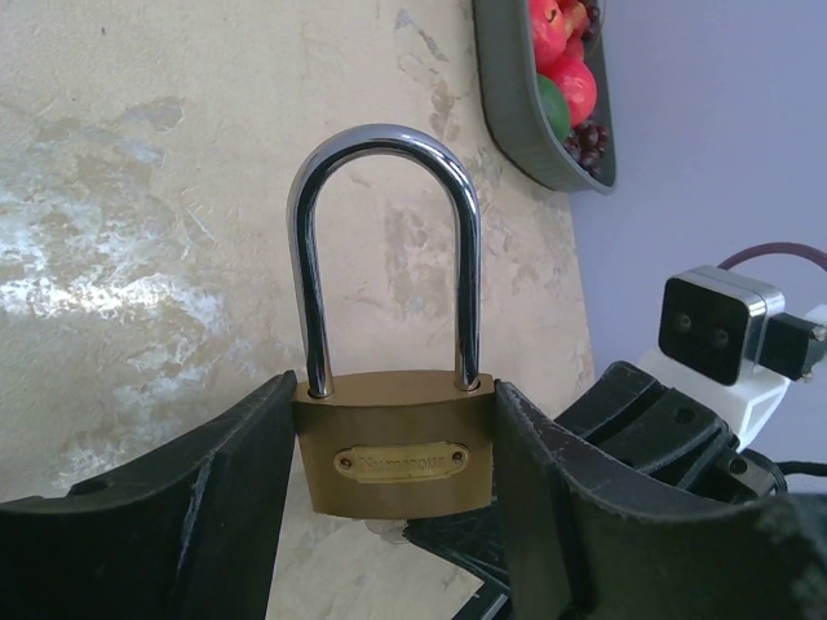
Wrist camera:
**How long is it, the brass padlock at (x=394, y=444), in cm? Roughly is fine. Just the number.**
11

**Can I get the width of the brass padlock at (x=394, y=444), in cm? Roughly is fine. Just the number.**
5

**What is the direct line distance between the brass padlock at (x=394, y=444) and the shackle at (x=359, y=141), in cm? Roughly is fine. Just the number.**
8

